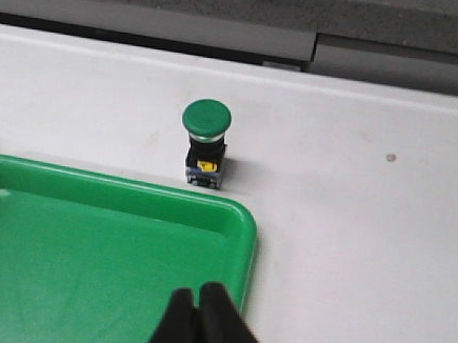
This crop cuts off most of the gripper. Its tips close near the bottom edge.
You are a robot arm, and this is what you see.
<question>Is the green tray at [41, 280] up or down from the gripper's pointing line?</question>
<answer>Down.</answer>
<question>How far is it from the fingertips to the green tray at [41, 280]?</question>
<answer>Approximately 31.7 cm.</answer>
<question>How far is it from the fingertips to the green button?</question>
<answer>Approximately 29.5 cm.</answer>
